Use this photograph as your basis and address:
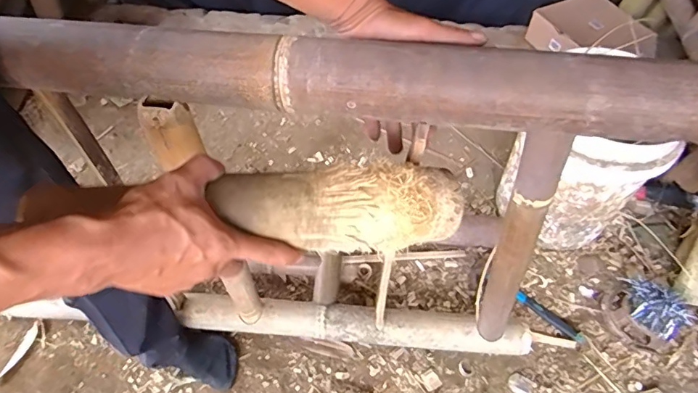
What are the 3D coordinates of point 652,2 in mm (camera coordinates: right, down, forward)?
(885, -565, 1413)

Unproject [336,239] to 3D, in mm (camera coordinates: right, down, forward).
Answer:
(-11, 38, 414)

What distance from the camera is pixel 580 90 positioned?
404 mm

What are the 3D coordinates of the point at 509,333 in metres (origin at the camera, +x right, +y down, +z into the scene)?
(0.324, 0.278, 0.957)

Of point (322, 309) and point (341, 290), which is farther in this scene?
point (341, 290)

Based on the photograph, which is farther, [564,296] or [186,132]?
[564,296]

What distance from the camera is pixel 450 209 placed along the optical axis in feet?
1.46

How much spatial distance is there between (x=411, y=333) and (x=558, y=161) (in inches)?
20.84

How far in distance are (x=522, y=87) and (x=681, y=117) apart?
130mm

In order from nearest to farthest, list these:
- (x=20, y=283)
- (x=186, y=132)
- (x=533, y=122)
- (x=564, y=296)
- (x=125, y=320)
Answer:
(x=20, y=283), (x=533, y=122), (x=186, y=132), (x=125, y=320), (x=564, y=296)

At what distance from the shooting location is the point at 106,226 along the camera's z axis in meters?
0.30

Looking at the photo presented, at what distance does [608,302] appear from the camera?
41.76 inches

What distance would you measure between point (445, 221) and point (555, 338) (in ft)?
2.38

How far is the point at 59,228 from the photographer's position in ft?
0.93

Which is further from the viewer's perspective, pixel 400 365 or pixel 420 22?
pixel 400 365

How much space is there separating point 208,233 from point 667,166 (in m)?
0.92

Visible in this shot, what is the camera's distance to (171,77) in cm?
45.0

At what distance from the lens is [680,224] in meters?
1.21

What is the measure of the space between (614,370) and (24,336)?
4.206ft

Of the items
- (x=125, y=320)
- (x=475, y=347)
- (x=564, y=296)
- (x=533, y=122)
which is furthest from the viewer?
(x=564, y=296)

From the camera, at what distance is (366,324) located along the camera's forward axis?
972mm

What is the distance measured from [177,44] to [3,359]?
948 millimetres

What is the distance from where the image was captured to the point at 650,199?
1.22 meters
